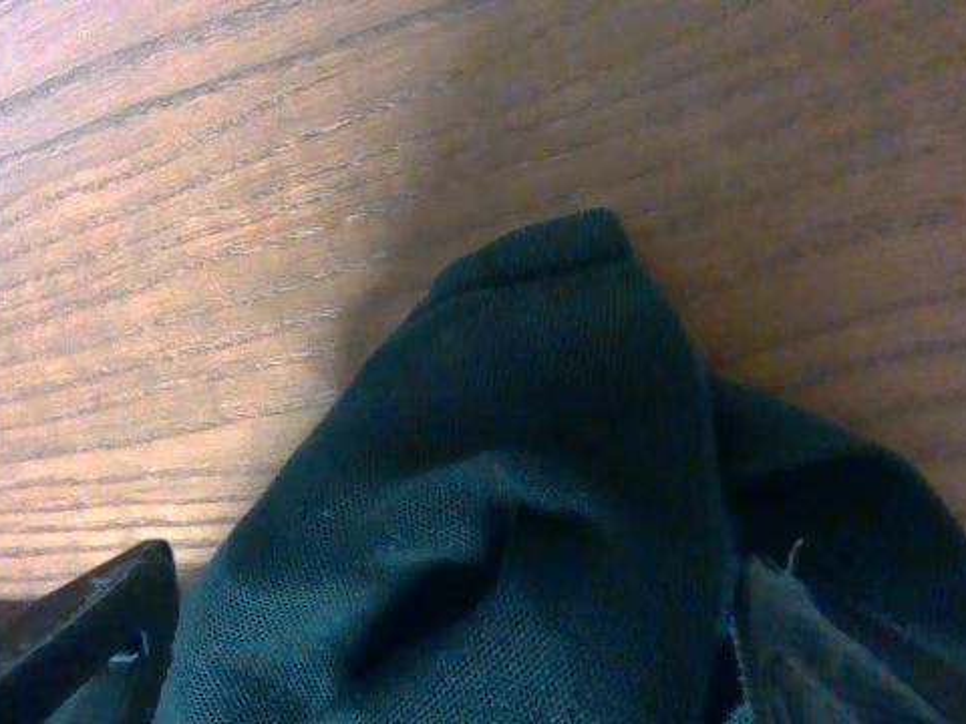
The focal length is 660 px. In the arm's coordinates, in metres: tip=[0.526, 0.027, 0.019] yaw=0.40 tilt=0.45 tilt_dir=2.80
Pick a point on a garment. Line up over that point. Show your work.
Garment: at (564, 535)
Where the gripper would land: (467, 582)
Error right in the image ≈ 0.015 m
Error up in the image ≈ 0.010 m
Image right, in the arm's axes = (cos(yaw), sin(yaw)) = (cos(0.40), sin(0.40)) = (0.921, 0.389)
Image up, in the arm's axes = (-sin(yaw), cos(yaw)) = (-0.389, 0.921)
Move = error right × image right + error up × image up = 0.015 × (0.921, 0.389) + 0.010 × (-0.389, 0.921) = (0.010, 0.015) m
New position = tip + move = (0.526, 0.027) + (0.010, 0.015) = (0.536, 0.042) m
Distance to move = √(0.010² + 0.015²) = 0.018 m
Lined up already (within 0.02 m)? 0.018 < 0.02, so yes
